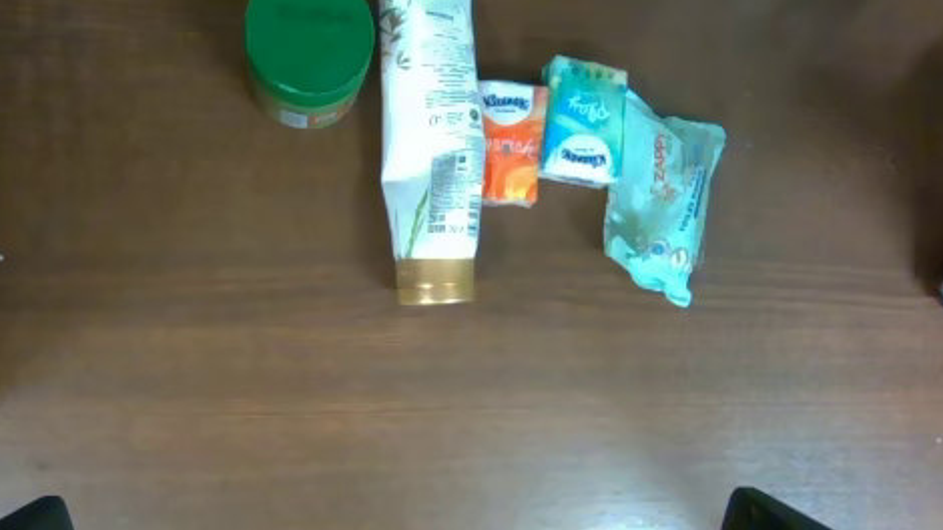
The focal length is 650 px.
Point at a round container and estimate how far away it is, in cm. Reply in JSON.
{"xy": [309, 23], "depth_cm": 32.8}
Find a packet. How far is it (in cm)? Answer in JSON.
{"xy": [657, 197], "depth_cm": 41.1}
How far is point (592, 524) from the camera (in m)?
0.45
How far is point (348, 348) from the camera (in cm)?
42.1
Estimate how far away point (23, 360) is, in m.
0.39
